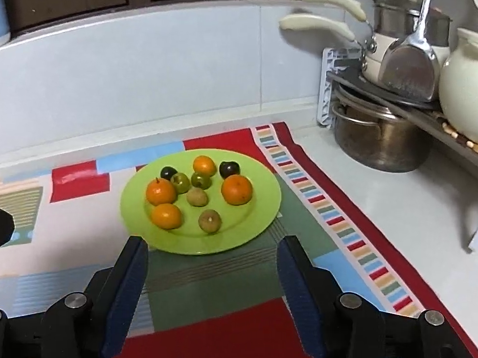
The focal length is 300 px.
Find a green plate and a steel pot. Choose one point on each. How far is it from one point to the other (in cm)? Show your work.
Green plate: pixel (247, 221), depth ≈ 36.7 cm
Steel pot: pixel (380, 139), depth ≈ 42.9 cm
Gap in the image plane ≈ 25.0 cm
Depth gap = 42.9 - 36.7 = 6.2 cm
Distance = √(gap in the image plane² + depth gap²) = √(25.0² + 6.2²) = 25.8 cm
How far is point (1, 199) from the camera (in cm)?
43.5
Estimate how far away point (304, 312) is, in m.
0.081
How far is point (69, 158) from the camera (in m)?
0.487
